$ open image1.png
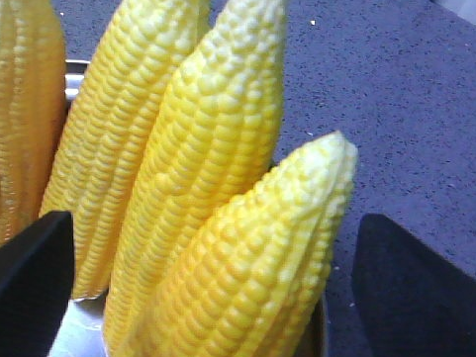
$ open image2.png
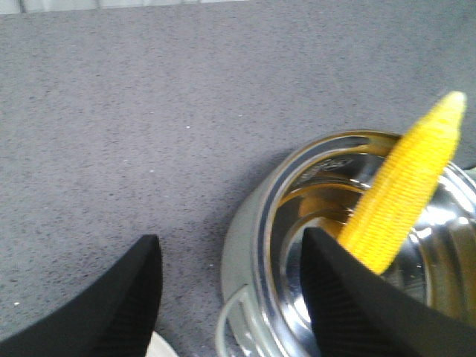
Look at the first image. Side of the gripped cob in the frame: left.
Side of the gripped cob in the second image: right.
